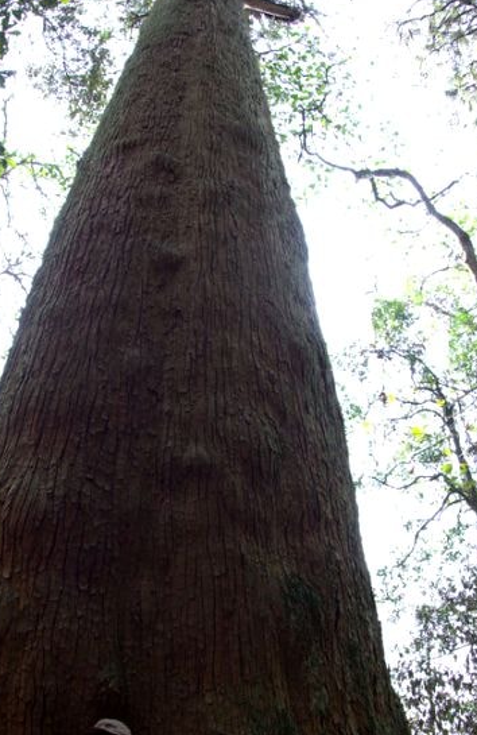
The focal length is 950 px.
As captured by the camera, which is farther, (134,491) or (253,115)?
(253,115)

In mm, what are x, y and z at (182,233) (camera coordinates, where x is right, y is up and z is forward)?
(-284, 666, 4858)

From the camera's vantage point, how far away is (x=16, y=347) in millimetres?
4651

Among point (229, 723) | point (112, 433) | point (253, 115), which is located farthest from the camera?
point (253, 115)

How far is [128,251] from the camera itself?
4.75 meters

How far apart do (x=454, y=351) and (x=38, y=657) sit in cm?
1019

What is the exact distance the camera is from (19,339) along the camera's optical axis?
15.4 feet

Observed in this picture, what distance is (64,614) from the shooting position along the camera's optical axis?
143 inches

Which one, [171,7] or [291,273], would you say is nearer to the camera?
[291,273]

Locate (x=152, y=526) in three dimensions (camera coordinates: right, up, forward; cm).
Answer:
(-35, -66, 389)

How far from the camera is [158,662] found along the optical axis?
11.8 feet

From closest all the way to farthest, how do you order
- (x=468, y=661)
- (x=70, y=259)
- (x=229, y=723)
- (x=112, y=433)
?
(x=229, y=723) → (x=112, y=433) → (x=70, y=259) → (x=468, y=661)

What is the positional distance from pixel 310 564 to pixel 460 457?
28.1 ft

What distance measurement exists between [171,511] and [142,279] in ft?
4.11

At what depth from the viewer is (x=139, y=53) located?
6.33m

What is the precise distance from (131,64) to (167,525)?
3564 millimetres

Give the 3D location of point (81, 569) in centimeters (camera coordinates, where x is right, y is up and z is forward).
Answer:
(-63, -81, 373)

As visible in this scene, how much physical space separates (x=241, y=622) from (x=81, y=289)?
6.05 feet

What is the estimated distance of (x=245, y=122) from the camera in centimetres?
576

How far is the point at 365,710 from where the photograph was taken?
3.88 m

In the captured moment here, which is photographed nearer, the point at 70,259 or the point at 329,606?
the point at 329,606

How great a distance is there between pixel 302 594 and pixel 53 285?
2005 mm

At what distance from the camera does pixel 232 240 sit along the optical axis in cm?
492
